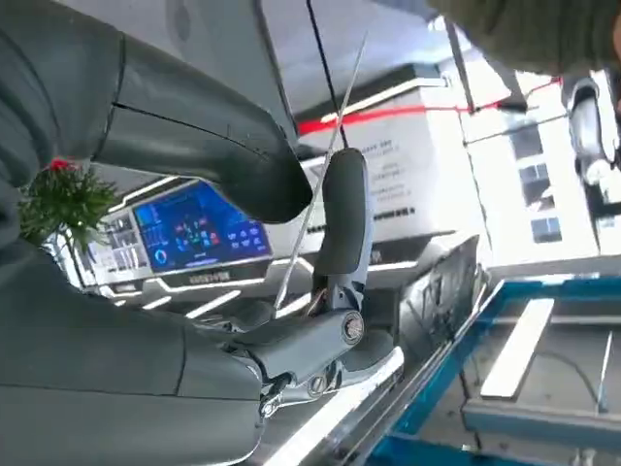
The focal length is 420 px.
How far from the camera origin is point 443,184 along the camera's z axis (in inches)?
221.98

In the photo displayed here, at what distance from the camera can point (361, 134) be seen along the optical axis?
18.974 ft

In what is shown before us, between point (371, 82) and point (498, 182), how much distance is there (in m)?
2.210

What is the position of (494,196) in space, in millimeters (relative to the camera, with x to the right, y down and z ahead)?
(2540, -503, 5802)

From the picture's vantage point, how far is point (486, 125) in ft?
18.626

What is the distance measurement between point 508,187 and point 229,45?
5.312 metres

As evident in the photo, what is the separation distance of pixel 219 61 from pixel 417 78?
4.716 m

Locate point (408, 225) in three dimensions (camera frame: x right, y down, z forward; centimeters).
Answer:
(138.5, -10.2, 592.9)

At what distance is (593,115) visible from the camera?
62.27 inches

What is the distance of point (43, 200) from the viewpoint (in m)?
2.670

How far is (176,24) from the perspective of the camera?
1395 millimetres

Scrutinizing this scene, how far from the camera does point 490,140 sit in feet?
18.705

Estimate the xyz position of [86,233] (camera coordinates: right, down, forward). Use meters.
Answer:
(-1.514, 0.004, 2.819)

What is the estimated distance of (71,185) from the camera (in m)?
2.680

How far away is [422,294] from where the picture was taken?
3038 millimetres
